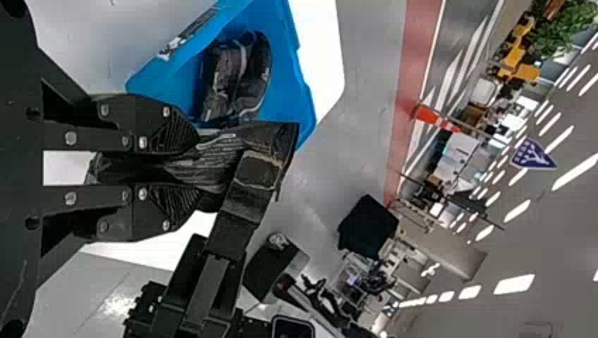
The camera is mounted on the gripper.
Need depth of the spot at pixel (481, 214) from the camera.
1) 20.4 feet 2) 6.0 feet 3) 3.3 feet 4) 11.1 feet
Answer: 1
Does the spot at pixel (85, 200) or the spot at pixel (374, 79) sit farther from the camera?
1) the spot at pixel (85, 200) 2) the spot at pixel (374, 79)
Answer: 2
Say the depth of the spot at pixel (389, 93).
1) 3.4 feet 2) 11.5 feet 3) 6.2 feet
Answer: 2
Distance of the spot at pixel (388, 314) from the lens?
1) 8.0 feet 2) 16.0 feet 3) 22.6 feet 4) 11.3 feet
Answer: 3
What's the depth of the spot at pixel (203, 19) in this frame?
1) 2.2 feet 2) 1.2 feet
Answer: 2
